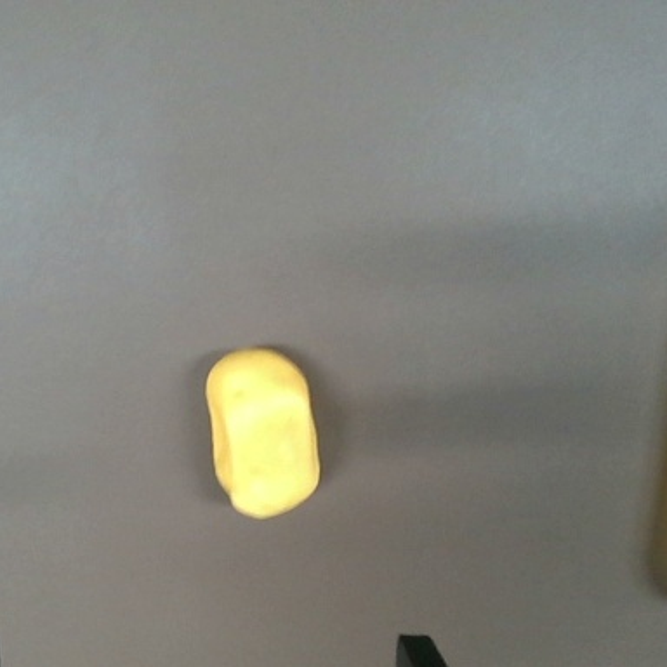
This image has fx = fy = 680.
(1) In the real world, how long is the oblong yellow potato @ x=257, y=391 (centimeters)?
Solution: 8.9
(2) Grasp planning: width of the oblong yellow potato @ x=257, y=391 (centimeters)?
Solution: 5.4
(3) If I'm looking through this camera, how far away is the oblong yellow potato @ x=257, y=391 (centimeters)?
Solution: 35.1
